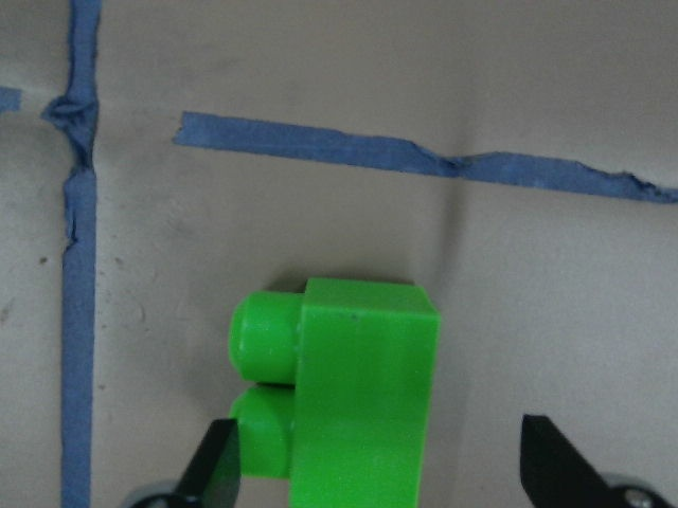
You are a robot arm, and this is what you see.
<question>Give the 3D distance separating the spot at pixel (5, 254) and the spot at pixel (152, 86). (Unit: centimetres) Format: JSON</question>
<answer>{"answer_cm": 7.0}</answer>
<question>How far away from the viewer does the spot at pixel (152, 86) sit? (Unit: centimetres) Format: JSON</question>
<answer>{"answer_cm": 14.5}</answer>
<question>Give me the range from the camera to the spot at pixel (139, 395). (Unit: centimetres) Format: JSON</question>
<answer>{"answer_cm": 16.5}</answer>
<question>camera to the spot at pixel (4, 203) distance pls
(Unit: centimetres) Format: JSON</question>
<answer>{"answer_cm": 14.9}</answer>
<question>what is distance of the spot at pixel (5, 254) to the camera
(Unit: centimetres) Format: JSON</question>
<answer>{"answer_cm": 15.2}</answer>
